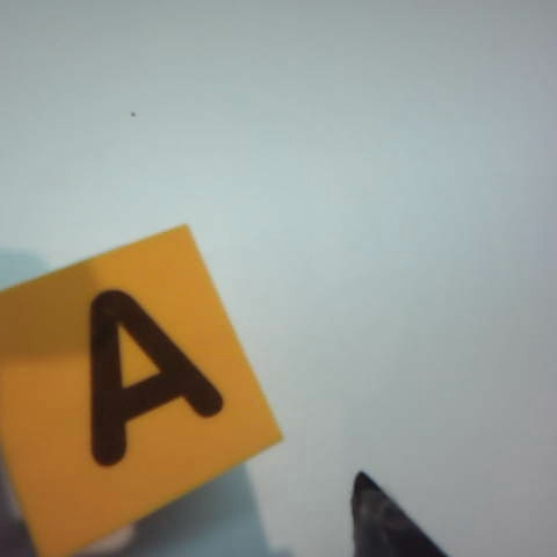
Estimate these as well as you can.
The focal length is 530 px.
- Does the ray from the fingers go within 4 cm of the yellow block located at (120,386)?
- yes
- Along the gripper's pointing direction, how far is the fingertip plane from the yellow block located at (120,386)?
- ~0.4 in
